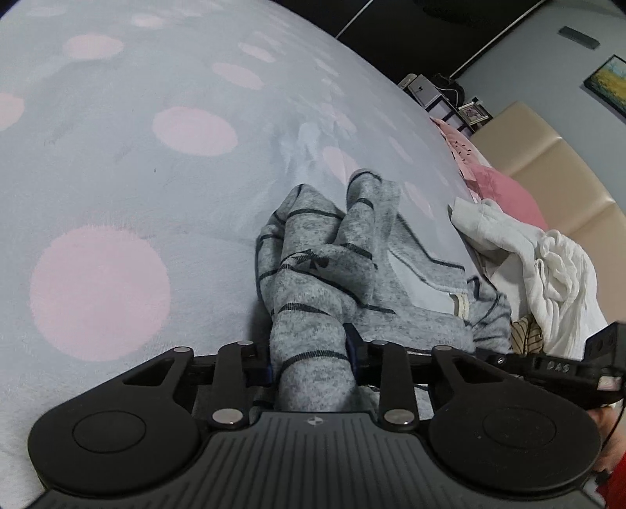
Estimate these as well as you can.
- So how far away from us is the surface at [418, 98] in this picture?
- That's 153.3 centimeters.
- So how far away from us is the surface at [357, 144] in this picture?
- That's 38.7 centimeters.
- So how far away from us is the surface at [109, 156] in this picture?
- That's 13.8 centimeters.
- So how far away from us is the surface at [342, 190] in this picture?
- That's 28.1 centimeters.
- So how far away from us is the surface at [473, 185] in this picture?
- That's 86.2 centimeters.
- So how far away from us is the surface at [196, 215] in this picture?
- That's 16.1 centimeters.
